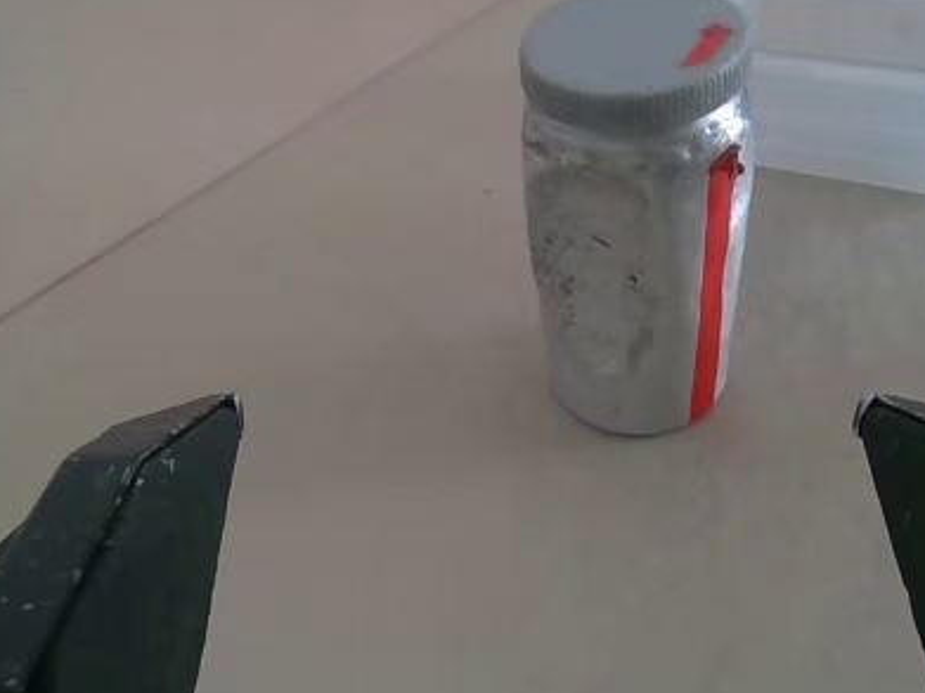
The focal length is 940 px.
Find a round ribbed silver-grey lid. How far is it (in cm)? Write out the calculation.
Pixel: (635, 60)
Endpoints: (521, 59), (748, 59)
Span in pixels = 748 − 521 = 227 px
Actual span ≈ 4.9 cm
Distance = focal length × actual span ÷ span in pixels = 940 × 4.9 ÷ 227 = 20.3 cm
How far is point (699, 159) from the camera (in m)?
0.207
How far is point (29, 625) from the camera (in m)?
0.061
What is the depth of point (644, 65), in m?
0.201
